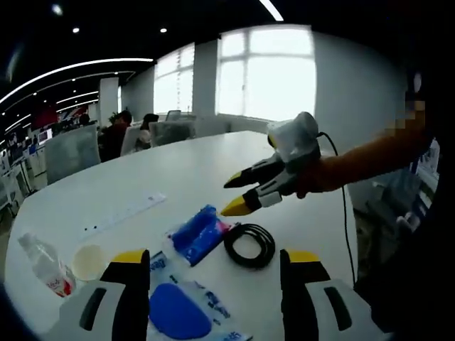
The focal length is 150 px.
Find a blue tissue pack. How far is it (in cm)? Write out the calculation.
Location: (201, 234)
Opposite edges: (188, 221), (213, 248)
Span in pixels = √((213 - 188)² + (248 - 221)²) = 37 px
True span ≈ 7.5 cm
Depth = focal length × true span / span in pixels = 150 × 7.5 / 37 = 30.4 cm
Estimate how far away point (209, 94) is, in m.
2.704
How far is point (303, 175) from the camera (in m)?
0.214
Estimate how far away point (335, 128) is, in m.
1.441
